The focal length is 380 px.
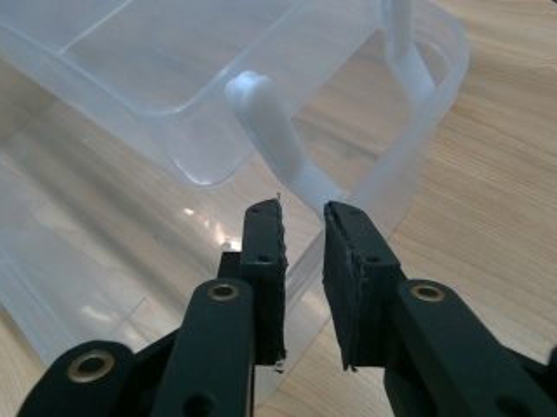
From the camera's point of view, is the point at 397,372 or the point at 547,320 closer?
the point at 397,372

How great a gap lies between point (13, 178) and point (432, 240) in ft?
1.019

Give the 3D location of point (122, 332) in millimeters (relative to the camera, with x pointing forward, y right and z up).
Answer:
(213, -89, -71)

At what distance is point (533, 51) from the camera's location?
0.272m

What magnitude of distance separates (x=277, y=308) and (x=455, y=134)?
214 millimetres

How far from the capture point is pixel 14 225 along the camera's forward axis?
0.267 metres

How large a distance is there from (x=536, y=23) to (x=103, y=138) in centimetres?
34.4

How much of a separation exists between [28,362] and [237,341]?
0.718 ft

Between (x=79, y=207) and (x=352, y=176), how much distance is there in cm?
19.2

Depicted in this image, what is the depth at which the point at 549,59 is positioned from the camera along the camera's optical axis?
0.871 feet

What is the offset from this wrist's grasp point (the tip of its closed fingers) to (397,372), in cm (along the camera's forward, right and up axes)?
(-4.0, 1.7, -2.5)

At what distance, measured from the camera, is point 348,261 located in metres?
0.081

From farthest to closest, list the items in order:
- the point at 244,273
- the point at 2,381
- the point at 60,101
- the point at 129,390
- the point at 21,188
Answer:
the point at 60,101 > the point at 21,188 > the point at 2,381 > the point at 244,273 > the point at 129,390

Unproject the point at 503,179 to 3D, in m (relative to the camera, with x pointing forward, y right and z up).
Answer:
(0.224, 0.132, 0.017)

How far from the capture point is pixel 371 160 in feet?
0.806

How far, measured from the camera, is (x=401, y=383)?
7.0cm

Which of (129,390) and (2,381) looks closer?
(129,390)

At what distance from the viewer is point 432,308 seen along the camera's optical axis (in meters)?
0.065

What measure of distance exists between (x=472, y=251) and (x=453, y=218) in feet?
0.071

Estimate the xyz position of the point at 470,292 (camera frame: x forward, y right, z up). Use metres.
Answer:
(0.195, 0.098, -0.043)

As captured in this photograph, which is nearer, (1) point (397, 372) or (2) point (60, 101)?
(1) point (397, 372)

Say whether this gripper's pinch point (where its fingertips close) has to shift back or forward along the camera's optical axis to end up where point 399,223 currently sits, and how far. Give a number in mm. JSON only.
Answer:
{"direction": "forward", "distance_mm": 108}

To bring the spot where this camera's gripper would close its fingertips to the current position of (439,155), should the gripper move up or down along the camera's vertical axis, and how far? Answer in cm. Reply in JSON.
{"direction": "up", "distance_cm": 4.0}

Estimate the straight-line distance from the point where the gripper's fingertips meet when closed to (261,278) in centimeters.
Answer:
3.7

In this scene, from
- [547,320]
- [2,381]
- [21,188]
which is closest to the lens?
[547,320]

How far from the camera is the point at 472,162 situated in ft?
0.766

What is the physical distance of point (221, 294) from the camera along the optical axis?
0.072 m
